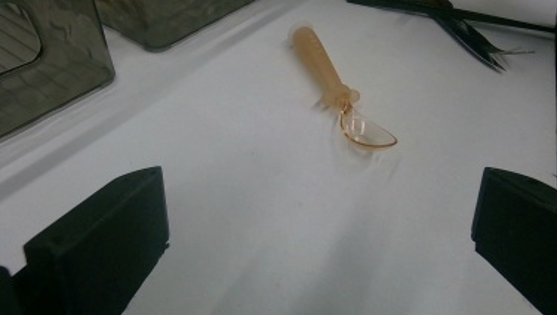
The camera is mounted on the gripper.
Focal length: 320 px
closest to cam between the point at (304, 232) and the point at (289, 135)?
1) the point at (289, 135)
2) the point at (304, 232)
2)

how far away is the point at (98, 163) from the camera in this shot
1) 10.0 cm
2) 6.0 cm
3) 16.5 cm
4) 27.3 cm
3)

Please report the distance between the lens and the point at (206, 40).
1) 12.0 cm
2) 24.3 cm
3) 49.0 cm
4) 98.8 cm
2)

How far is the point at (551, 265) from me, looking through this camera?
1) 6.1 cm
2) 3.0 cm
1)

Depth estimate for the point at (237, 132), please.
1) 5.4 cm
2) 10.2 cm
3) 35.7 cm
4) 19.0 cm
4)

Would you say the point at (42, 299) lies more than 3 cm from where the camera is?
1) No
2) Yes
2)

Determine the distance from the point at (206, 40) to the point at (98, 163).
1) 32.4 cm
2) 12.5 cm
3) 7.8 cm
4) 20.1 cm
2)

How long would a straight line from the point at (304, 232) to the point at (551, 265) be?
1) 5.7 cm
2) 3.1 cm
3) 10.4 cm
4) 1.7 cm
3)

